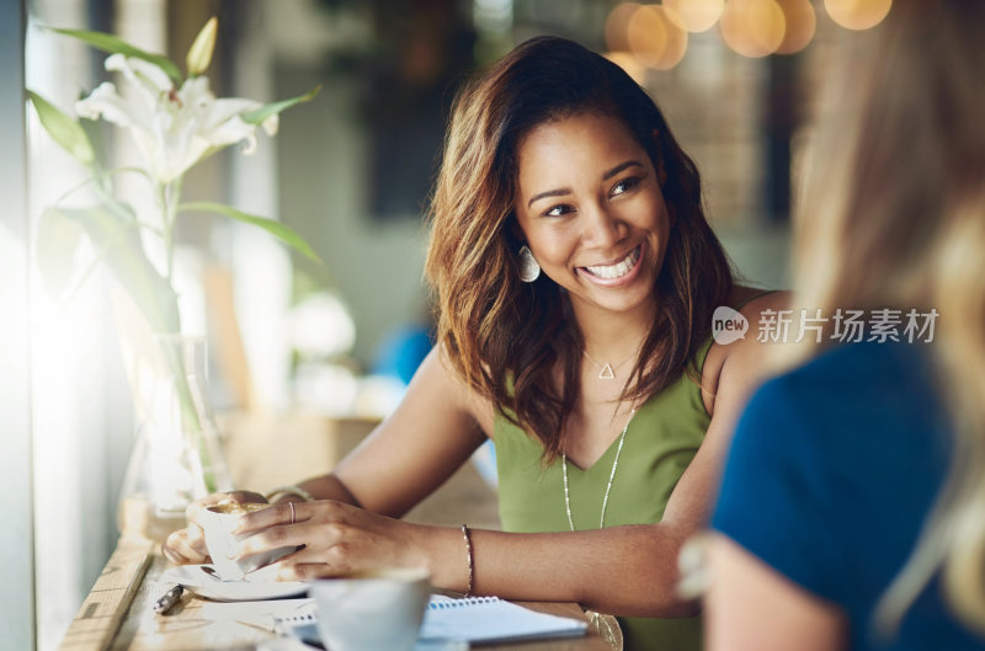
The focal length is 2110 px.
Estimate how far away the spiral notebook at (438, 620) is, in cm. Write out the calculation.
Edges: (284, 629), (584, 622)
True size: about 21.7 cm
Size in the image = sqrt((584 - 284)^2 + (629 - 622)^2) = 300 px
Depth = focal length * true size / size in the image = 2110 * 21.7 / 300 = 152.6 cm
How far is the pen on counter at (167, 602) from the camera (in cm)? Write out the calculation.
Edges: (183, 586), (155, 613)
True size: about 2.9 cm
Size in the image = sqrt((183 - 155)^2 + (613 - 586)^2) = 39 px
Depth = focal length * true size / size in the image = 2110 * 2.9 / 39 = 156.9 cm
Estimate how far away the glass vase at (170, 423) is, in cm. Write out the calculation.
Edges: (177, 334), (161, 538)
True size: about 18.0 cm
Size in the image = sqrt((177 - 161)^2 + (538 - 334)^2) = 205 px
Depth = focal length * true size / size in the image = 2110 * 18.0 / 205 = 185.3 cm
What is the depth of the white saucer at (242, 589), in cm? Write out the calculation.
Edges: (159, 579), (308, 589)
True size: about 11.5 cm
Size in the image = sqrt((308 - 159)^2 + (589 - 579)^2) = 149 px
Depth = focal length * true size / size in the image = 2110 * 11.5 / 149 = 162.9 cm
